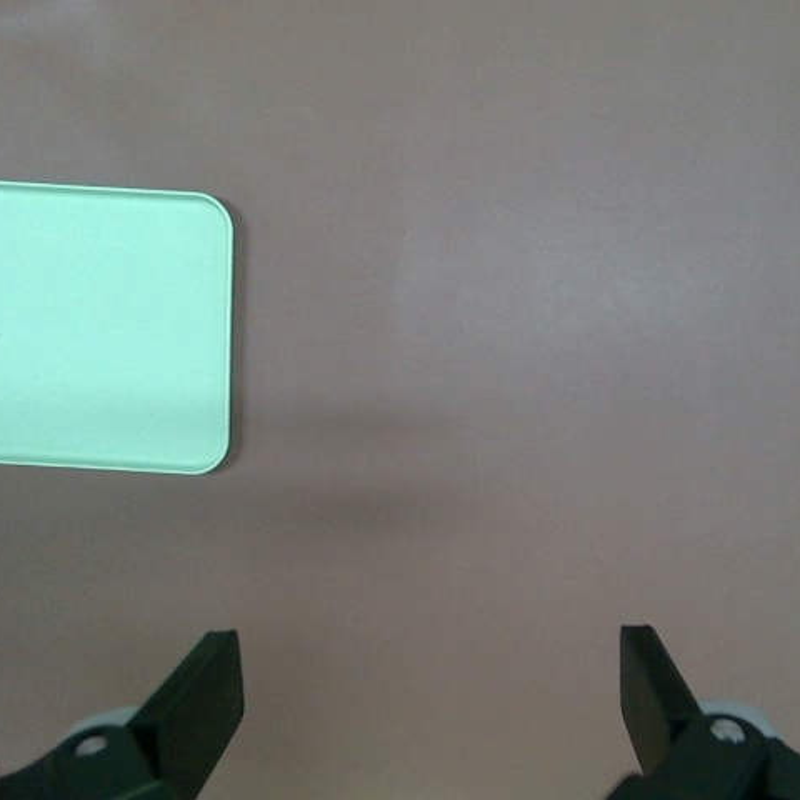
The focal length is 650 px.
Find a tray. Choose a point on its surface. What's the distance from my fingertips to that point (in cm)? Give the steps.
Where the fingertips would meet: pixel (431, 637), depth ≈ 16.4 cm
Tray: pixel (87, 299), depth ≈ 60.9 cm
Ahead = object depth - fingertip depth = 60.9 - 16.4 = 44.5 cm
Right of the fingertips ≈ -35.7 cm
Down from the fingertips ≈ -15.8 cm
Distance = √(ahead² + right² + down²) = √(44.5² + (-35.7)² + (-15.8)²) = 59.2 cm
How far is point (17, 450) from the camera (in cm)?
62.3
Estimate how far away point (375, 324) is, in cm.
61.3
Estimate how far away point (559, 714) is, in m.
0.653
